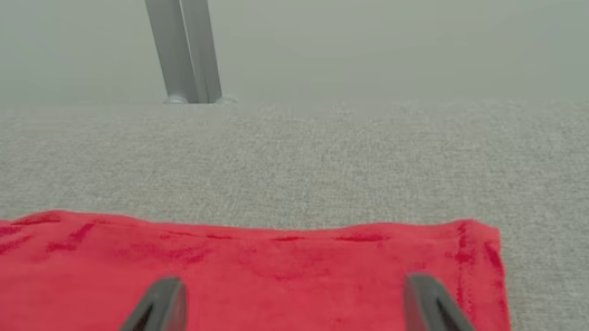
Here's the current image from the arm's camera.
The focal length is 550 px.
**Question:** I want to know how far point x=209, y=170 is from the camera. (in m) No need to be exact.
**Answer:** about 0.30 m

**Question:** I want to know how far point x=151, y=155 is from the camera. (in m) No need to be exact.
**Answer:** about 0.32 m

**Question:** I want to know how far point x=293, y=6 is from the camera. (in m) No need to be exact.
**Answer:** about 0.66 m

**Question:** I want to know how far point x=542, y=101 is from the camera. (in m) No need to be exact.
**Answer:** about 0.37 m

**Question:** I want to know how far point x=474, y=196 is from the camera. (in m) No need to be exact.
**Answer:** about 0.27 m

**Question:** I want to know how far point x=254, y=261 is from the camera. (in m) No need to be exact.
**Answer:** about 0.23 m

